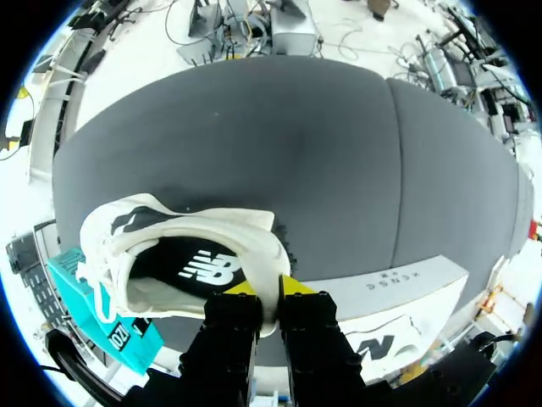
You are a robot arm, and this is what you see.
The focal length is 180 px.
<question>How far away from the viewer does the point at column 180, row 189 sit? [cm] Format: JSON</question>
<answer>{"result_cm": 27.2}</answer>
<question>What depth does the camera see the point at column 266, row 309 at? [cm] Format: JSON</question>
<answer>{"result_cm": 8.9}</answer>
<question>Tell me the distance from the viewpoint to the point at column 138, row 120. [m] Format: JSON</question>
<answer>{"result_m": 0.254}</answer>
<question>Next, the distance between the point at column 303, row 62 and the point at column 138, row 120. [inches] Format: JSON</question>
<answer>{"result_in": 13.0}</answer>
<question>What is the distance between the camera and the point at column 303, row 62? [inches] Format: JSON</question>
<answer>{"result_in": 8.9}</answer>
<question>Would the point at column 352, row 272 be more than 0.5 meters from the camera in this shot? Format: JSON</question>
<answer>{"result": false}</answer>
